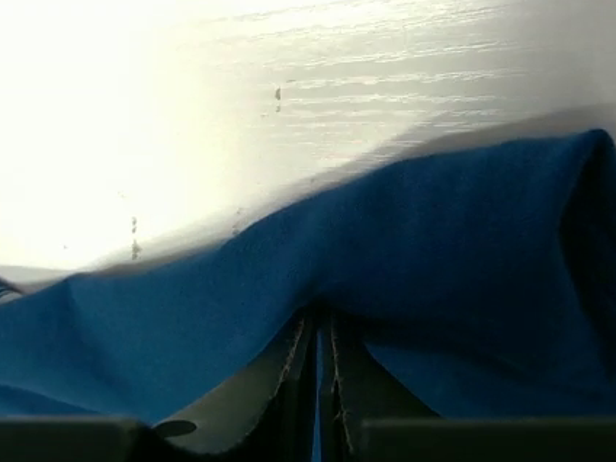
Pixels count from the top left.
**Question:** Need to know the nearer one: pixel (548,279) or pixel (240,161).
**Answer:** pixel (548,279)

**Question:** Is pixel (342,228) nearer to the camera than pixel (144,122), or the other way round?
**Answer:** pixel (342,228)

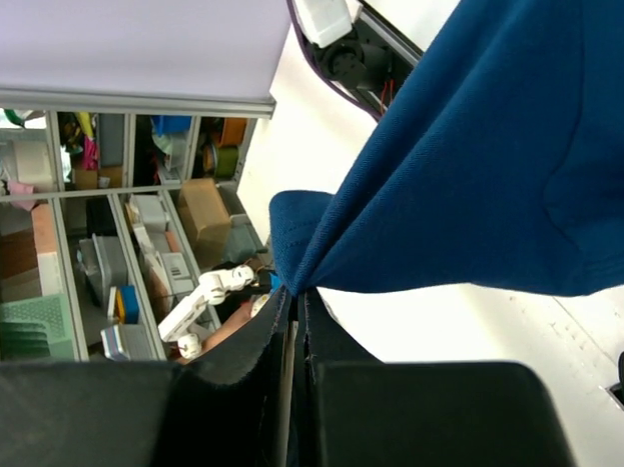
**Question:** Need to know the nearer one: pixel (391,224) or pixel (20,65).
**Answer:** pixel (391,224)

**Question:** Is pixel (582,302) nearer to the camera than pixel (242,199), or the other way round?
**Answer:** pixel (582,302)

